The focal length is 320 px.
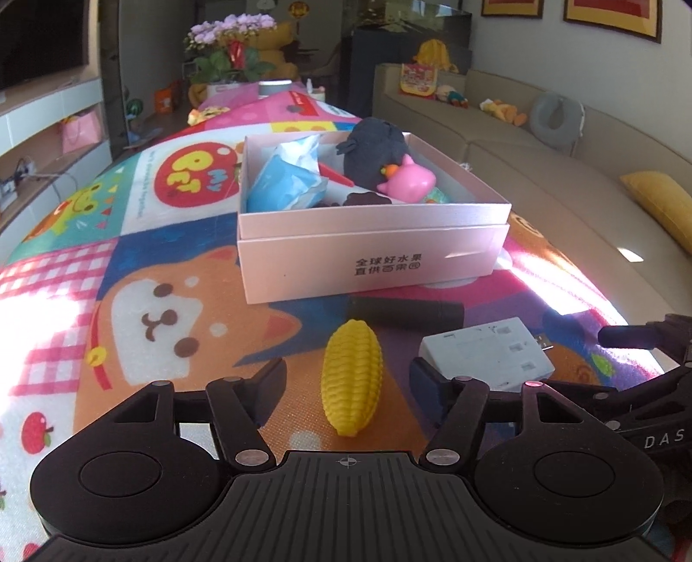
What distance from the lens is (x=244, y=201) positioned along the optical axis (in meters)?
0.206

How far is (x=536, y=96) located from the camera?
4.207 feet

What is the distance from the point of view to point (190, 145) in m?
0.381

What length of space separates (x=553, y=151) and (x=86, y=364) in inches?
61.86

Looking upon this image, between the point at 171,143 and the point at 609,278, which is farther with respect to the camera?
the point at 609,278

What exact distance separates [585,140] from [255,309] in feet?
5.220

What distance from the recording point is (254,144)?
0.310m

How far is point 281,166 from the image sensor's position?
239 mm

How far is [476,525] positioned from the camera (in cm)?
4.0

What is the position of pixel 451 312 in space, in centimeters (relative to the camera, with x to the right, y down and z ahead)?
(6.6, 1.7, 19.4)

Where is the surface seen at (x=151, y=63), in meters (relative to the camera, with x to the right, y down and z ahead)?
(-2.318, -2.645, 2.627)

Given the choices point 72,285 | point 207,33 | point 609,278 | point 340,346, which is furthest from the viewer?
point 207,33

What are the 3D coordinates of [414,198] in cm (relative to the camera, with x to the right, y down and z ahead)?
(6.3, -8.0, 28.7)

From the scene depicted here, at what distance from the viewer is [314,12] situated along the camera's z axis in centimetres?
388.7

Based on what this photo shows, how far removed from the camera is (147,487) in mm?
44

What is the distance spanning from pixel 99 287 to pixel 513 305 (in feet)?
1.122

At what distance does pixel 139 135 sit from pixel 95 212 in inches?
119.80

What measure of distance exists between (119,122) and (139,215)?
108.89 inches

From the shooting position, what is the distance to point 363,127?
29.8 cm

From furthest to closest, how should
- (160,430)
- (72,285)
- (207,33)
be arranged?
(207,33)
(72,285)
(160,430)

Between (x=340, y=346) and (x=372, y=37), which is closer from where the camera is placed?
(x=340, y=346)

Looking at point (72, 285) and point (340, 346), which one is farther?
point (72, 285)

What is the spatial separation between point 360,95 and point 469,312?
2349 millimetres
